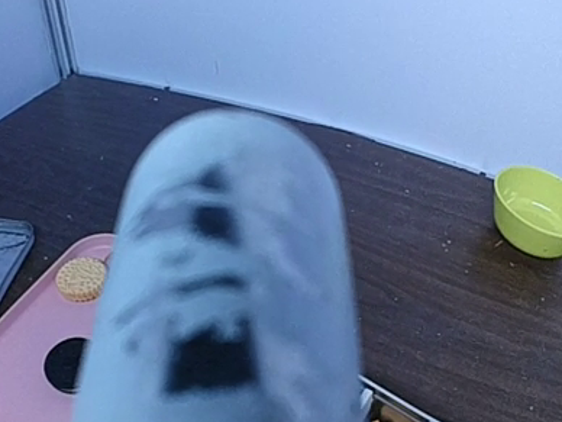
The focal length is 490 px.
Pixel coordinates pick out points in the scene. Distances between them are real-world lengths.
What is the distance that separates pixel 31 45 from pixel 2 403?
25.05 inches

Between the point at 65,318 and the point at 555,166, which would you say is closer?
the point at 65,318

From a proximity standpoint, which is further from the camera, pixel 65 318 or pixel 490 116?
pixel 490 116

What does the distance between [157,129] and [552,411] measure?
0.539 metres

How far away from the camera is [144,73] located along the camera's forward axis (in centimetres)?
74.7

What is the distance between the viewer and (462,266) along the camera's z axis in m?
0.446

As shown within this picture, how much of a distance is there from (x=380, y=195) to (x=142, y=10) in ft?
1.462

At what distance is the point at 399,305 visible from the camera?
1.336 feet

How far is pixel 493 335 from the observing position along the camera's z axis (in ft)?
1.263

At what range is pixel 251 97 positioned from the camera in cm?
68.8

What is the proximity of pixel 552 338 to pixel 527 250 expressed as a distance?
0.096 m

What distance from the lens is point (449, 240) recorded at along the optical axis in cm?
47.5

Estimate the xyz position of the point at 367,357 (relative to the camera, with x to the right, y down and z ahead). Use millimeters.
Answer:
(68, 111, 365)

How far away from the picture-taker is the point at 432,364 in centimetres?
36.1

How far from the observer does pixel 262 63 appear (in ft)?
2.126

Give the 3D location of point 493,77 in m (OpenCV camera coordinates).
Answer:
(0.246, -0.155, 0.521)

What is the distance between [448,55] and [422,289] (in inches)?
11.02

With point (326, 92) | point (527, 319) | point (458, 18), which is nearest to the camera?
point (527, 319)

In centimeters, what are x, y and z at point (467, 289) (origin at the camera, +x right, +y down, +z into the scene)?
(17.1, 6.8, 42.4)

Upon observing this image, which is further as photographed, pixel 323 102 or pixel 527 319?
pixel 323 102

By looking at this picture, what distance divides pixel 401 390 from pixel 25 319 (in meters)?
0.311

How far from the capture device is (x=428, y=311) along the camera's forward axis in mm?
404

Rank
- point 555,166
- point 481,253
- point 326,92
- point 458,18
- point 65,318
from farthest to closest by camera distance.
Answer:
point 326,92
point 555,166
point 458,18
point 481,253
point 65,318
